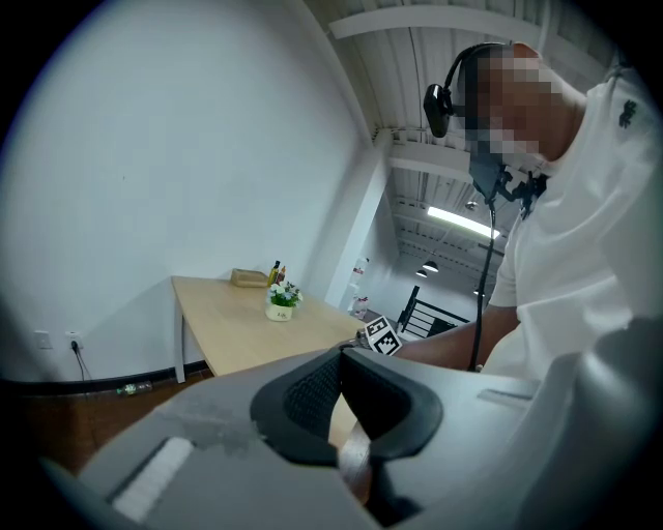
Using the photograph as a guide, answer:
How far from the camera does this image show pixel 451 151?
137.7 cm

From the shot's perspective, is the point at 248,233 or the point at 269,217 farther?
the point at 269,217

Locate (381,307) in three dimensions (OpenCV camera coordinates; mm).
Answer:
(1422, 1234, 4512)

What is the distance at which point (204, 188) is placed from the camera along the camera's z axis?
2.014 ft

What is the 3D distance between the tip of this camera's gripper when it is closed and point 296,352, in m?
0.514

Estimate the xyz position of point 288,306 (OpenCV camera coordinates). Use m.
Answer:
(-0.214, 0.187, 0.703)

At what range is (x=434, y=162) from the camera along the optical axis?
146.4 centimetres

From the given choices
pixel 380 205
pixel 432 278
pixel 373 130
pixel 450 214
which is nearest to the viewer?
pixel 373 130

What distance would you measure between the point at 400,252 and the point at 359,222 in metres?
3.337

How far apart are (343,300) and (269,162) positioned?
6.534 ft

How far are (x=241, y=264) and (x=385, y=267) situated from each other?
13.341 feet

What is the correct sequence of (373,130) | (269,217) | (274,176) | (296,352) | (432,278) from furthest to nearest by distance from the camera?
1. (432,278)
2. (373,130)
3. (269,217)
4. (274,176)
5. (296,352)

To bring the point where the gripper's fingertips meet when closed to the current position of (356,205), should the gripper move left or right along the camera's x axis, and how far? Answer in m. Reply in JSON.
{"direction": "right", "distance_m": 0.234}

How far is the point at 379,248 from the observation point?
3613mm

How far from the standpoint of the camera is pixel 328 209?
61.44 inches

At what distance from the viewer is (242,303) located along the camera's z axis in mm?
708

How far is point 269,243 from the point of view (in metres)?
1.121

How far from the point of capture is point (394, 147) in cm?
169.9

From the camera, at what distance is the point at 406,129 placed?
1440mm

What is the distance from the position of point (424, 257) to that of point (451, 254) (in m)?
0.775

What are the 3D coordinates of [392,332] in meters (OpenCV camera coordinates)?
(0.135, 0.154, 0.337)

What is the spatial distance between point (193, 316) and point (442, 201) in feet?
11.943

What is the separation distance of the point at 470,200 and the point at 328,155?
1.942 metres

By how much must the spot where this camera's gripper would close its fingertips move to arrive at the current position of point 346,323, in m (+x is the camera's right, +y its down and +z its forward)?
(0.072, 0.321, 0.887)

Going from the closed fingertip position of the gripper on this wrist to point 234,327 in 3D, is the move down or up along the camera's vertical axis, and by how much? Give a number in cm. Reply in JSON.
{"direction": "down", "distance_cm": 17.4}

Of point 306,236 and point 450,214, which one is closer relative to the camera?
point 306,236

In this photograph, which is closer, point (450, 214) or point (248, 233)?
point (248, 233)
